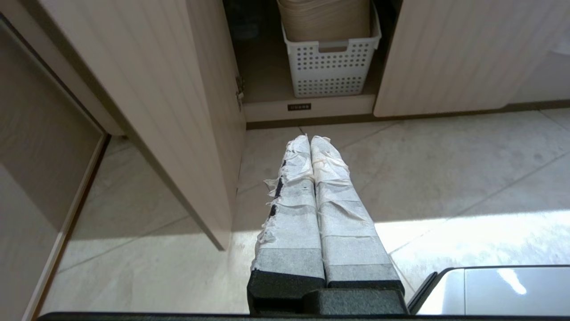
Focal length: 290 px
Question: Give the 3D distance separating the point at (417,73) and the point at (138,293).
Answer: 89.6 centimeters

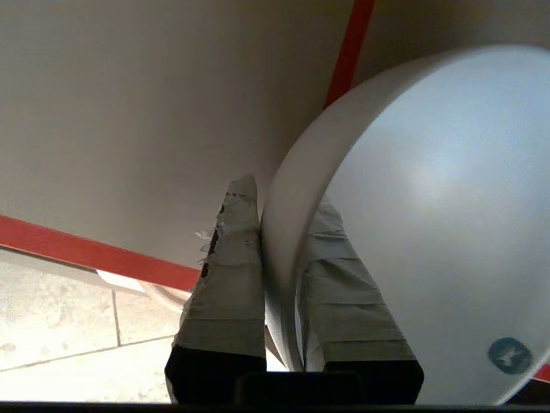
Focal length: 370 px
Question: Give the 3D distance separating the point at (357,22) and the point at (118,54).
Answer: 9.7 centimeters

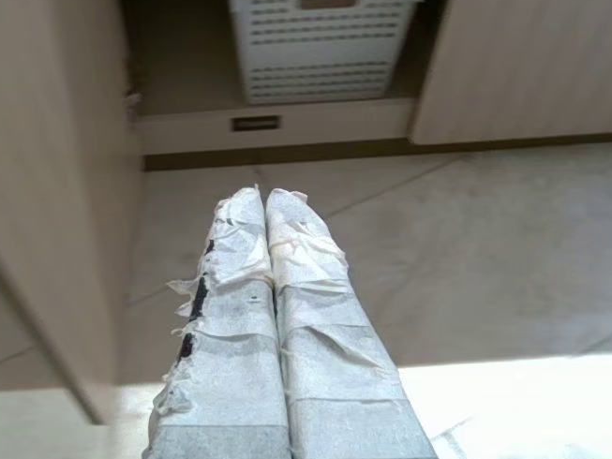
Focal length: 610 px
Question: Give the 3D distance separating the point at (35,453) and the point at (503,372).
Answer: 57.5 centimeters

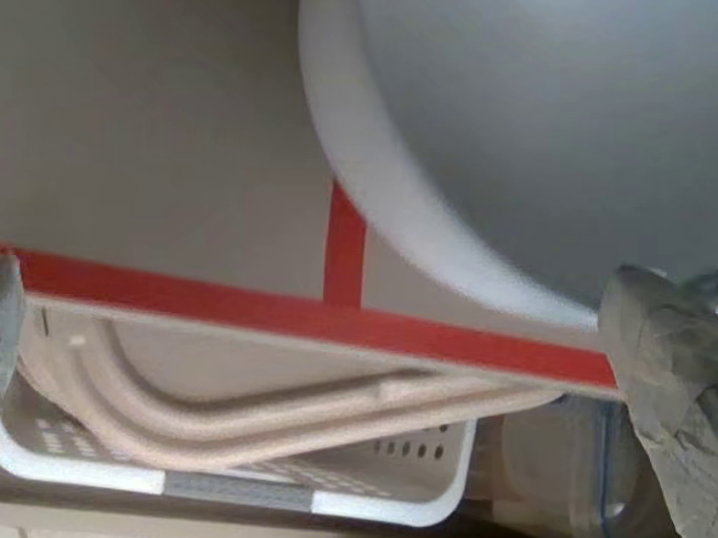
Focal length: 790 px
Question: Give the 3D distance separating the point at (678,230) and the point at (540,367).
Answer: 5.3 centimeters

